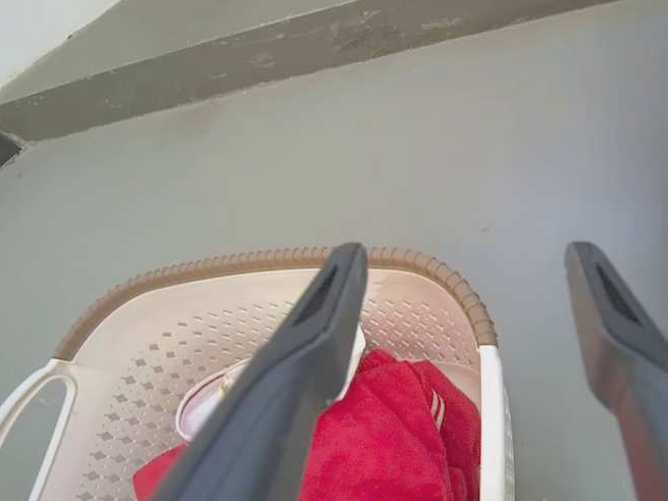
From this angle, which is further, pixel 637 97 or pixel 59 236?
pixel 59 236

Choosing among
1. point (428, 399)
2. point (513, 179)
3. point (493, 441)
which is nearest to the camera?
point (493, 441)

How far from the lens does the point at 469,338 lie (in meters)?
0.251

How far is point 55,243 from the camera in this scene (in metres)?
0.695

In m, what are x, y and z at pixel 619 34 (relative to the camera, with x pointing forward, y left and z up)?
(0.435, -0.278, 0.214)

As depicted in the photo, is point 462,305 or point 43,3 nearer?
point 462,305

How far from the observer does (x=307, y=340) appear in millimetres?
86

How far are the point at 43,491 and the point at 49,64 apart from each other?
63.8 centimetres

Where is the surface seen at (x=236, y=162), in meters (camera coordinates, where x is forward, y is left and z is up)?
(0.610, 0.109, 0.101)

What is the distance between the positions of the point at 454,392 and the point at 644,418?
0.269 metres

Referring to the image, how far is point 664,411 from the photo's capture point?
61 millimetres

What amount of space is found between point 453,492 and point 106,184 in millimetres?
599

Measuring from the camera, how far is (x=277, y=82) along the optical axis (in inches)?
25.53

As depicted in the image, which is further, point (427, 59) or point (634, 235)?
point (427, 59)

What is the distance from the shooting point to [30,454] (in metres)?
0.544

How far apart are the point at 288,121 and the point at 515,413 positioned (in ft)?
1.365

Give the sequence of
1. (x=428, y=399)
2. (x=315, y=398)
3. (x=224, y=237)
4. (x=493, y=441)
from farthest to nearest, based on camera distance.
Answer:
(x=224, y=237) > (x=428, y=399) > (x=493, y=441) > (x=315, y=398)

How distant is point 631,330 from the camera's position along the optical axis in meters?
0.075

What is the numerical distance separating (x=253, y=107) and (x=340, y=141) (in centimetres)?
15.6

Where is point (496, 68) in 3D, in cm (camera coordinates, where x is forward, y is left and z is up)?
(49.0, -16.7, 18.9)

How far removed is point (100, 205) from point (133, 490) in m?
0.412

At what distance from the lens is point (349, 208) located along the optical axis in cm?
49.6

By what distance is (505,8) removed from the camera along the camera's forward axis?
0.494 metres
